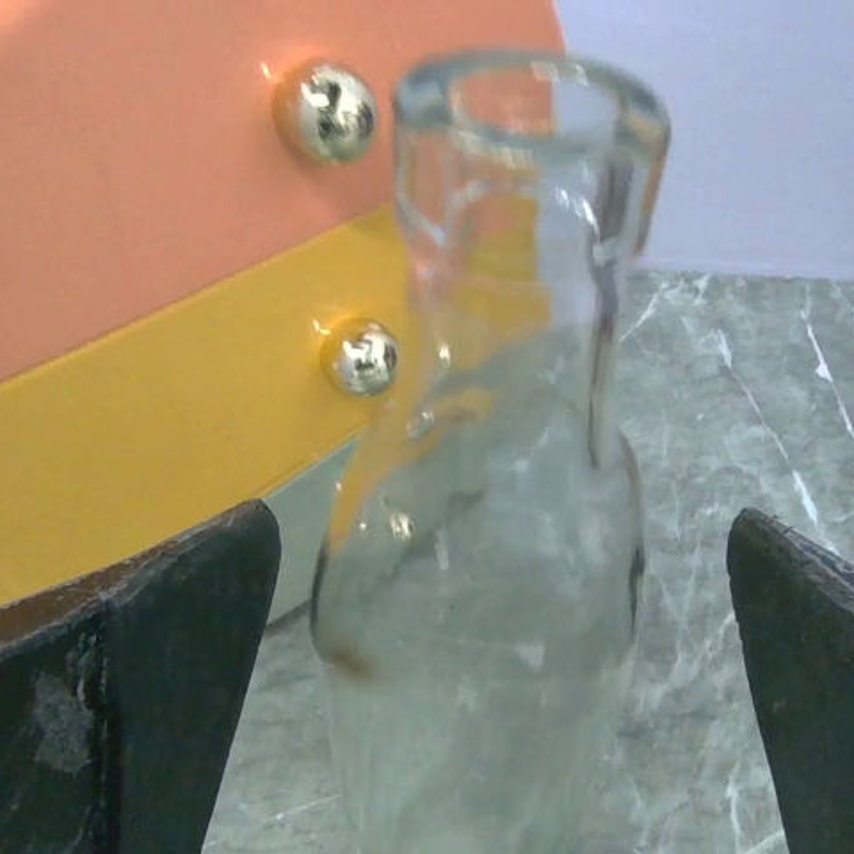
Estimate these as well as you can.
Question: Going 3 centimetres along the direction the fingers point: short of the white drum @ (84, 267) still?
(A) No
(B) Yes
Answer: (B)

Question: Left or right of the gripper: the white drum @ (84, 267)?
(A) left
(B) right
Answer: (A)

